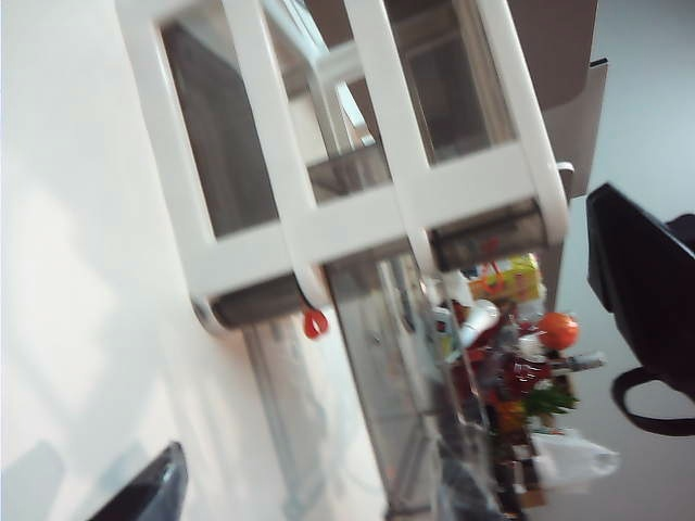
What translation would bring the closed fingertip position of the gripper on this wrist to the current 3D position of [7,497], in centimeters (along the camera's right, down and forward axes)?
(-7.6, 2.0, 2.5)

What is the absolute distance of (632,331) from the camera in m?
0.231

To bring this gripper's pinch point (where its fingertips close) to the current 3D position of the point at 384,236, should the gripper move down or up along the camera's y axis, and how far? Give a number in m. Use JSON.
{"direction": "up", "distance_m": 0.048}

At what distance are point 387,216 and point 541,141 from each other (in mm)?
61

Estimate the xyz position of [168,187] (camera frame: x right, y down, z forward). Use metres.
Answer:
(-0.083, -0.033, 0.218)

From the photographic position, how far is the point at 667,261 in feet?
0.701

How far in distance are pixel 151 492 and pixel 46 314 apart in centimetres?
9.0

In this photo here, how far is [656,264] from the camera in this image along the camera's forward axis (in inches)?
8.48

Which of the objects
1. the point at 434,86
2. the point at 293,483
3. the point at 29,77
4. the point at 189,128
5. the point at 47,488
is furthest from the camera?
the point at 293,483

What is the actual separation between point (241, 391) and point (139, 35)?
0.168 m

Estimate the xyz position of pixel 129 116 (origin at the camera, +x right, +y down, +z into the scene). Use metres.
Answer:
(-0.096, -0.062, 0.211)

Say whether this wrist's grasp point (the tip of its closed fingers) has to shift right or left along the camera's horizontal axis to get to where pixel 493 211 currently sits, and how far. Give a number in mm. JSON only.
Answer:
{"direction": "right", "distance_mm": 60}

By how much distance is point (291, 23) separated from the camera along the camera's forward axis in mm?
274

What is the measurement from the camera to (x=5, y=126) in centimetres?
14.9

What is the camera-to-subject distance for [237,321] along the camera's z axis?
218 mm

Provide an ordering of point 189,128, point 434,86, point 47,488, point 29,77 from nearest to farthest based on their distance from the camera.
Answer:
point 47,488
point 29,77
point 434,86
point 189,128

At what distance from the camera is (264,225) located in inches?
8.10

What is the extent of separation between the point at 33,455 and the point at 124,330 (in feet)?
0.169

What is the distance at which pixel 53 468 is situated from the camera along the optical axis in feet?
0.440

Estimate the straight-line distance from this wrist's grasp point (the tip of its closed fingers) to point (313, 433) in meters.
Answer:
0.210

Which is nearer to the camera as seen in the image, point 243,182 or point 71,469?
point 71,469

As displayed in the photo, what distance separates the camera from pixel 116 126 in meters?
0.200

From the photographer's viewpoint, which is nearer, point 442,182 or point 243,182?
point 442,182

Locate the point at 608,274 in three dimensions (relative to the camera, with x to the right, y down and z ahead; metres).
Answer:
(0.114, 0.006, 0.225)

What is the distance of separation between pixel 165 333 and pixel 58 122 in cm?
8.4

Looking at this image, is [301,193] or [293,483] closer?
[301,193]

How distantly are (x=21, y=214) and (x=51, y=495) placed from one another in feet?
0.262
